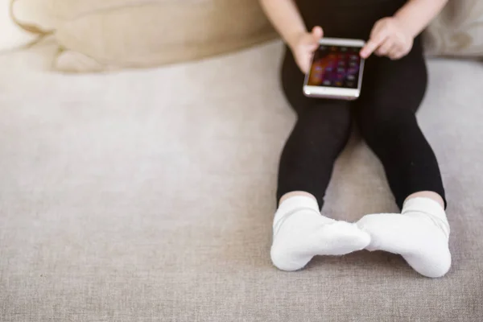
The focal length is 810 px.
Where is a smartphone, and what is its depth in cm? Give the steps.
Location: (336, 70)
Edge pixels: (320, 97), (353, 39)
Span in pixels = √((353 - 320)² + (97 - 39)²) = 67 px
True span ≈ 10.1 cm
Depth = focal length · true span / span in pixels = 810 · 10.1 / 67 = 122.1 cm
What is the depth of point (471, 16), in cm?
129.9
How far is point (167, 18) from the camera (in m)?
1.367
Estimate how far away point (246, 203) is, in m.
1.181
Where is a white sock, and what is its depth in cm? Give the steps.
Location: (310, 234)
Edge pixels: (274, 233), (369, 237)
Span in pixels = √((369 - 274)² + (237 - 233)²) = 95 px
True span ≈ 12.5 cm
Depth = focal length · true span / span in pixels = 810 · 12.5 / 95 = 106.6 cm
